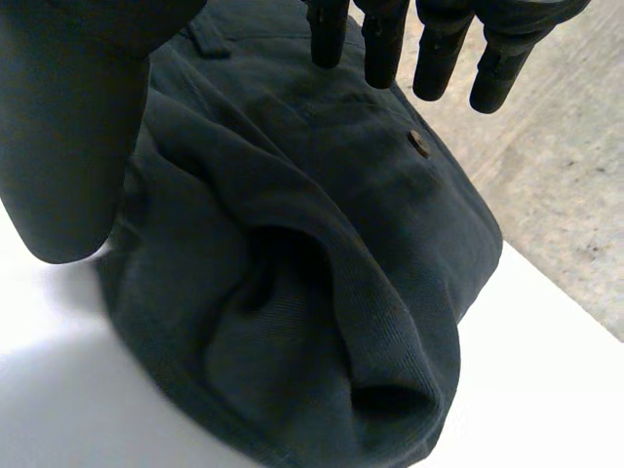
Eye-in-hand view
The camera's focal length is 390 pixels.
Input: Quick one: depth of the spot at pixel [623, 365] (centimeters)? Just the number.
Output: 43.7
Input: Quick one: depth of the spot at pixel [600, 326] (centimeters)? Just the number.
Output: 55.2
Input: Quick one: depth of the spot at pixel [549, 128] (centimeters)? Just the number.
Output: 60.3
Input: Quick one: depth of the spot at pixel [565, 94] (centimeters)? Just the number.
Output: 59.0
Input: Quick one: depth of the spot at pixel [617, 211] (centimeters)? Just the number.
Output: 55.3
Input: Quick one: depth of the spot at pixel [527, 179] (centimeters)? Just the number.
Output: 62.2
